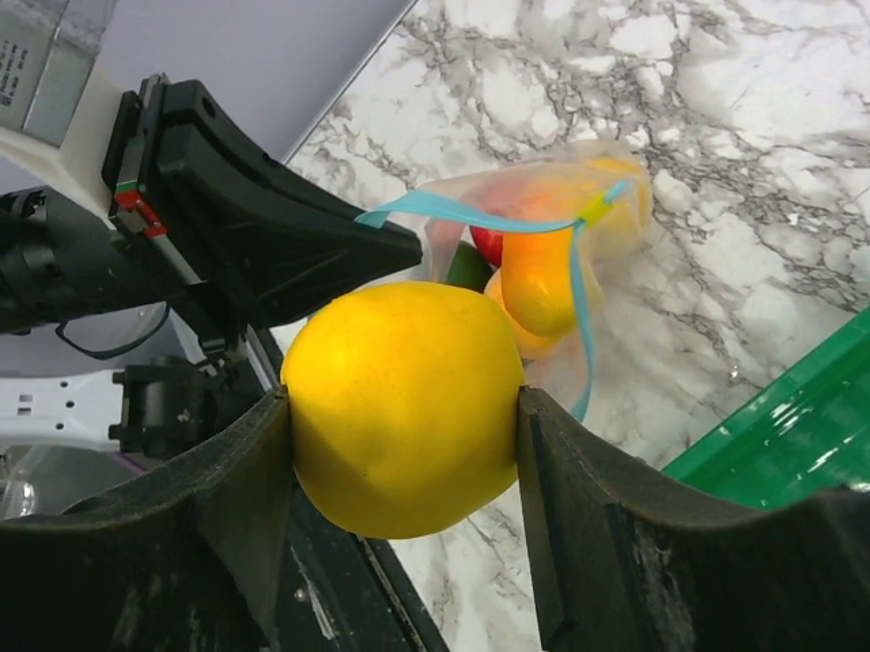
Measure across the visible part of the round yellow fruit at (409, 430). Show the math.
Real size ≈ 6.5 cm
Edges: (389, 284), (424, 534)
Apparent size = √((424 − 389)² + (534 − 284)²) = 252 px
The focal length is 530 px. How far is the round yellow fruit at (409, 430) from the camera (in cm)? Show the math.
Depth = focal length × real size / apparent size = 530 × 6.5 / 252 = 13.7 cm
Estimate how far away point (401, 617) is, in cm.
44.4
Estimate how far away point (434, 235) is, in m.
0.31
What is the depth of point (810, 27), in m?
0.38
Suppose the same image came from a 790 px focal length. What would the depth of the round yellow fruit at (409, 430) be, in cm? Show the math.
Depth = focal length × real size / apparent size = 790 × 6.5 / 252 = 20.4 cm
